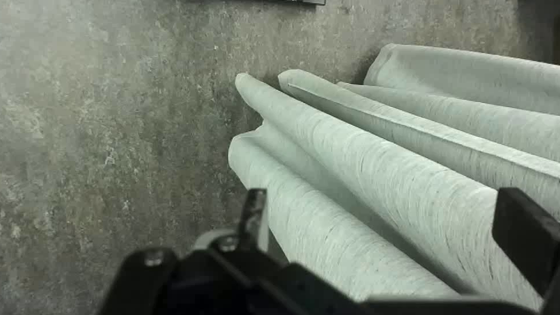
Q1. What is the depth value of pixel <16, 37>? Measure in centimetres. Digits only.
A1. 128.0

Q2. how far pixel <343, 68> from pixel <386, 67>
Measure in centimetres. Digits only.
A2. 16.2

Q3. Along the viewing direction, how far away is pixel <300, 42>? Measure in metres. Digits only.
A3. 1.464

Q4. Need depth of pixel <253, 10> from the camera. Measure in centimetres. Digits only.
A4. 140.6

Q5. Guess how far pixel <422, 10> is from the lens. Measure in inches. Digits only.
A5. 60.3

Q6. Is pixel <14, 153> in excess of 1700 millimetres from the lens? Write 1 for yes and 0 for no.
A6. 0

